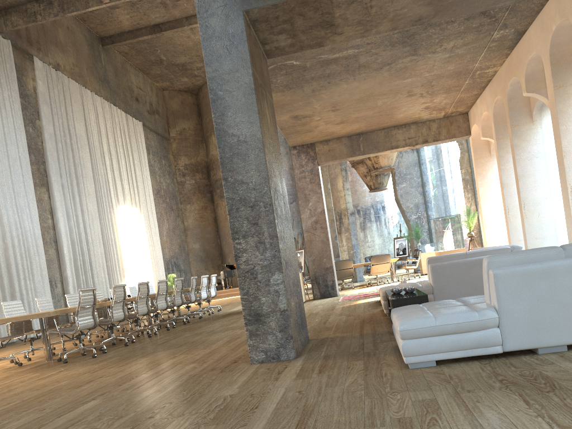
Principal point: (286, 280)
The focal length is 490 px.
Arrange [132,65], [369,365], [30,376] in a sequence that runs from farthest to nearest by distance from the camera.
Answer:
[132,65]
[30,376]
[369,365]

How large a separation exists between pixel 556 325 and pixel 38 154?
15.8 m

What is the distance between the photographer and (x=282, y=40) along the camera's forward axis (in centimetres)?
523

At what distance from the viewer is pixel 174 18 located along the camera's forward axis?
1978 centimetres

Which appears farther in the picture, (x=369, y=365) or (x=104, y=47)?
(x=104, y=47)

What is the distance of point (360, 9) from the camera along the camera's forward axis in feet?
15.8

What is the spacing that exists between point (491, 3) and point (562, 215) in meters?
25.8

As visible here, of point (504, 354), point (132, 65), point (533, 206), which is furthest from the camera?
point (132, 65)

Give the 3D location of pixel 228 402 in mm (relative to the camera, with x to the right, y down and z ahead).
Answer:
(-395, 831, 3356)

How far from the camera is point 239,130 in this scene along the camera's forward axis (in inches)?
181

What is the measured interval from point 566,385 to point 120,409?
292 centimetres

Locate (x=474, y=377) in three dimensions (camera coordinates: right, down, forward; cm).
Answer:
(117, 60, 305)

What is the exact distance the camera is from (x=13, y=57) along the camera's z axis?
14.7 metres

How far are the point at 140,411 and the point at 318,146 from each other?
978 centimetres

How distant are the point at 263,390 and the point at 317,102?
703 centimetres

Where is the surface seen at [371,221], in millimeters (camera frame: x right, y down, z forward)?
(4372, -3048, 25192)

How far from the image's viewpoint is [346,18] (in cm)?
495

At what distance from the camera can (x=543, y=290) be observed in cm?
334

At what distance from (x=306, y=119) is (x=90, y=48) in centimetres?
1371

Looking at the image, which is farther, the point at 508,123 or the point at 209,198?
the point at 209,198

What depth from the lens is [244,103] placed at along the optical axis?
457 cm

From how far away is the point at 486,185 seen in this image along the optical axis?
1158cm
